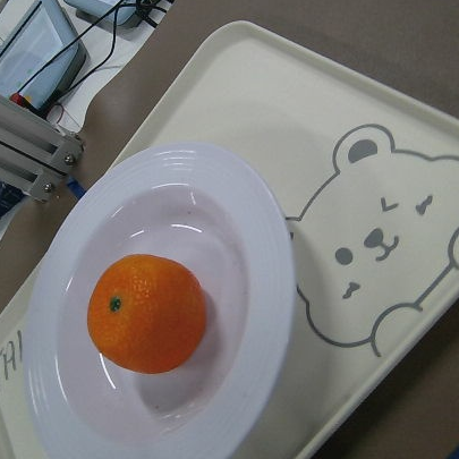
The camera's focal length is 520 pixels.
narrower than 2.9 cm, the orange? Return a boolean.
False
How far is the orange from where the picture was taken? Measure in centimeters.
27 cm
